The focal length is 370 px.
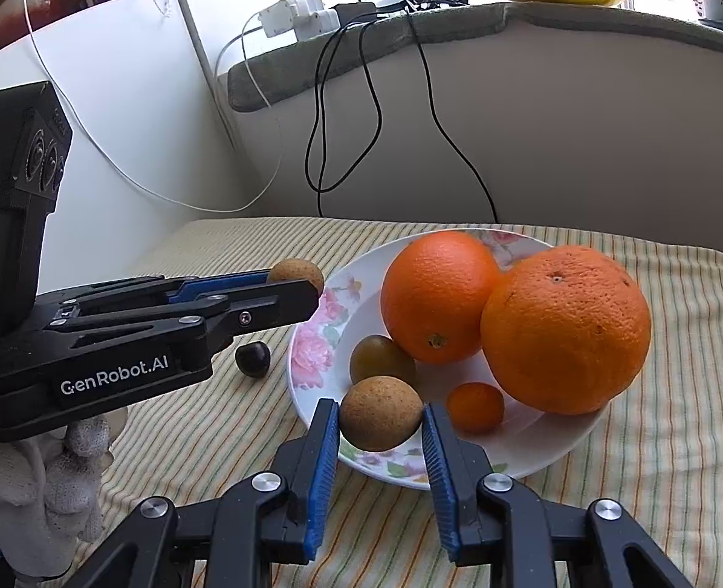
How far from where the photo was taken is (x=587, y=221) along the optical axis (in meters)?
0.389

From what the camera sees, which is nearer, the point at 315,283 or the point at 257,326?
the point at 257,326

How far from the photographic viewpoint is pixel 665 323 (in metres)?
0.178

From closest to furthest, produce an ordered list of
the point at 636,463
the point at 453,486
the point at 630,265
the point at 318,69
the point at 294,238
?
1. the point at 453,486
2. the point at 636,463
3. the point at 630,265
4. the point at 294,238
5. the point at 318,69

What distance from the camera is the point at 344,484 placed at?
16.8 centimetres

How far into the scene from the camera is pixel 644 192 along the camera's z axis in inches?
12.80

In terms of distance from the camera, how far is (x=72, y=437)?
0.077 metres

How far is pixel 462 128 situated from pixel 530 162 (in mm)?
88

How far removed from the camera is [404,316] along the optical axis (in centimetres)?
17.7

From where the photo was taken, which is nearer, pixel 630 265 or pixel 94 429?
pixel 94 429

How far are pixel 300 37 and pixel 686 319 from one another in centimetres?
57.3

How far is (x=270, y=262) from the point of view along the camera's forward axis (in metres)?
0.347

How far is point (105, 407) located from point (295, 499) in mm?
58

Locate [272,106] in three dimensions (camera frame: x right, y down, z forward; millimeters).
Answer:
(-131, -277, 490)

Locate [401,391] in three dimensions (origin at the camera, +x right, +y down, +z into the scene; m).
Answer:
(0.013, 0.031, 0.117)

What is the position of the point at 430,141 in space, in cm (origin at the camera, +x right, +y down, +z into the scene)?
(8.3, -18.8, 42.4)

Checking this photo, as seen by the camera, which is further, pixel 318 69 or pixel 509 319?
pixel 318 69

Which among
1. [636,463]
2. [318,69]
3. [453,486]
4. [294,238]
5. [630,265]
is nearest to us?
[453,486]

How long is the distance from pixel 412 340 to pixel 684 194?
15.23 inches

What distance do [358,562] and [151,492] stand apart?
0.461 feet

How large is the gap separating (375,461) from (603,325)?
104 millimetres

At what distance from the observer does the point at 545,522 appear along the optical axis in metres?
0.057

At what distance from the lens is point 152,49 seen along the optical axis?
0.411 m
